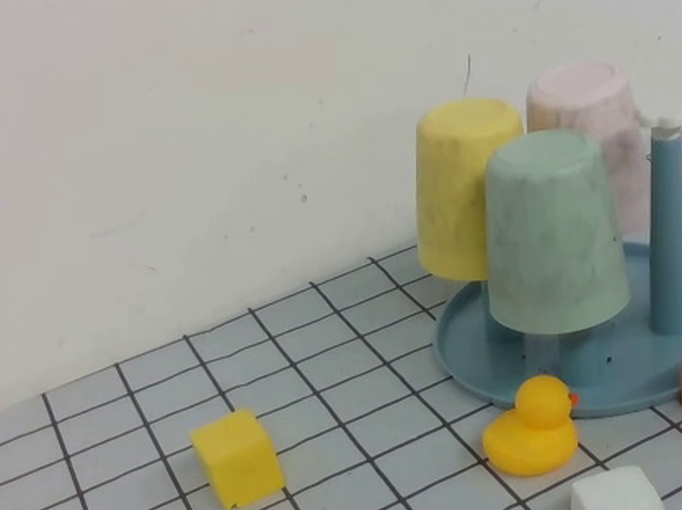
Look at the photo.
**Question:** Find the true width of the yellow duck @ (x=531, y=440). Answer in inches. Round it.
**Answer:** 2 inches.

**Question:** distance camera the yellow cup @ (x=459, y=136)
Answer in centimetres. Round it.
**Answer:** 53 centimetres.

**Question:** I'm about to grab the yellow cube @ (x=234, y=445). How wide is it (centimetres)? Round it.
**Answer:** 3 centimetres.

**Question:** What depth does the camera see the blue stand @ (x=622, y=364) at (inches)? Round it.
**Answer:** 23 inches.

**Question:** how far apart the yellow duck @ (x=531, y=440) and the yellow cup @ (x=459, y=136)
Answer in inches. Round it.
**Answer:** 7 inches.

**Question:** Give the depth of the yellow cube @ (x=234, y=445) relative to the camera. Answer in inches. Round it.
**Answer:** 20 inches.

